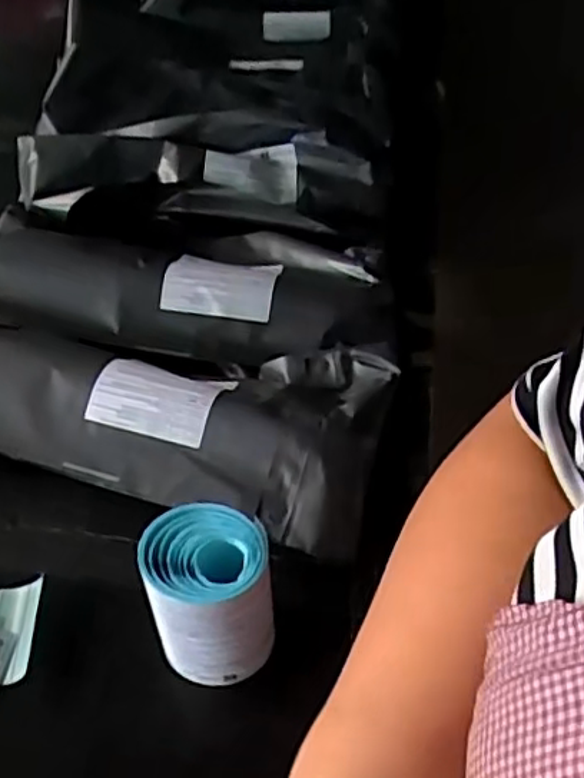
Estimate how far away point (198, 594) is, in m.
0.470
